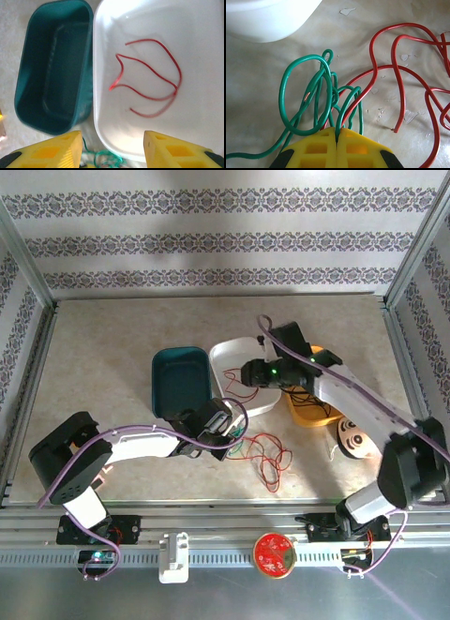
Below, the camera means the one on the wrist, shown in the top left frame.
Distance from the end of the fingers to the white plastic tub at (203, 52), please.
Close to 0.191 m.
